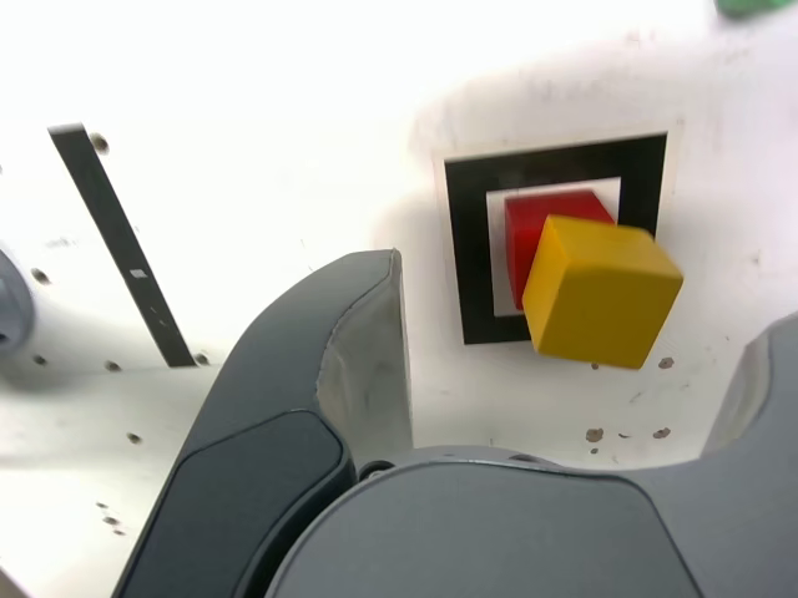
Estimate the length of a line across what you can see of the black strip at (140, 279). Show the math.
Physical span ≈ 14.8 cm
Edge pixels: (64, 127), (183, 365)
Span in pixels = sqrt((183 - 64)^2 + (365 - 127)^2) = 266 px
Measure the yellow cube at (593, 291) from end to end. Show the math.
Physical span ≈ 5.4 cm
Edge pixels: (528, 280), (672, 306)
Span in pixels = sqrt((672 - 528)^2 + (306 - 280)^2) = 146 px
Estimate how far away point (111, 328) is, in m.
0.30
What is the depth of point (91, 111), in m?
0.23
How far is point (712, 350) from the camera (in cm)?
26.3
